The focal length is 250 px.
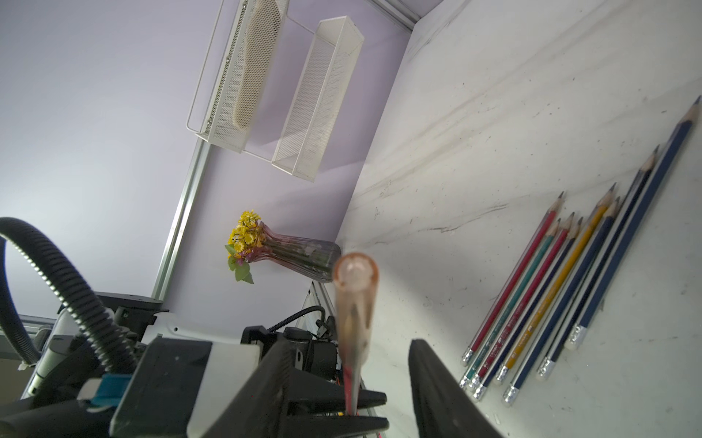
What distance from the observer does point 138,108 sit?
553 mm

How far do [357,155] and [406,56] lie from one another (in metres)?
0.270

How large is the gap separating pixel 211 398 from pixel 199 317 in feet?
2.378

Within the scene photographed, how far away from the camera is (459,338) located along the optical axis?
280 mm

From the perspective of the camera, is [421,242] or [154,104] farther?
[154,104]

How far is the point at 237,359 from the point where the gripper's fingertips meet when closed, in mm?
51

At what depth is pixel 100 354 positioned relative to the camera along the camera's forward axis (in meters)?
0.111

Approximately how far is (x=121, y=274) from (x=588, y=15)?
941mm

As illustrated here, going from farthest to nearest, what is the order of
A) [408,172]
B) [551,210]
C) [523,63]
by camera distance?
[408,172] → [523,63] → [551,210]

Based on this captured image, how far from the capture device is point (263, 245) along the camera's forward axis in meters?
0.578

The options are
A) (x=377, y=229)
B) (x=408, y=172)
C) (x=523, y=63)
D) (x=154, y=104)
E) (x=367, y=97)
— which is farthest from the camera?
(x=367, y=97)

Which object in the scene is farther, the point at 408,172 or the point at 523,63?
the point at 408,172

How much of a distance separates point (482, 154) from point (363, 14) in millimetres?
552

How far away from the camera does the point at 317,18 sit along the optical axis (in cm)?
62.3

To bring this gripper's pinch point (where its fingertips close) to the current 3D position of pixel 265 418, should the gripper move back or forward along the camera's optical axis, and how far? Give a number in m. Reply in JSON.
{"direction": "back", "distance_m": 0.024}

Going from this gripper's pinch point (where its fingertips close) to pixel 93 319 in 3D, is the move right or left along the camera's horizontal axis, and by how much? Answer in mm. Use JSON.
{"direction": "left", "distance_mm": 117}

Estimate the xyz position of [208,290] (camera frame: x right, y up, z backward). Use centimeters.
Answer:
(-38.3, -20.0, -68.5)

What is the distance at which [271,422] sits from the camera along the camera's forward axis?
0.252ft

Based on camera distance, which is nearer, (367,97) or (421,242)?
(421,242)

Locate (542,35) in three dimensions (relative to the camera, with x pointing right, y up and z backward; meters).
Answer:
(0.237, 0.201, -0.296)

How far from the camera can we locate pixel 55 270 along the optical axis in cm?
11.2

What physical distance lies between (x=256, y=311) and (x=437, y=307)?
0.594 metres

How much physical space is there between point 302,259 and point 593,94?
0.552m

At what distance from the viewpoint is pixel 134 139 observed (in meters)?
0.562

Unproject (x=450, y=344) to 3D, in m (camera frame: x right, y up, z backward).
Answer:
(0.122, -0.142, -0.287)

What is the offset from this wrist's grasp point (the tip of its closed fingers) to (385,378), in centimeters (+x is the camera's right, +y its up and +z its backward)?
(5.7, -17.8, -27.0)

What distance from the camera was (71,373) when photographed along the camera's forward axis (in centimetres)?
18.4
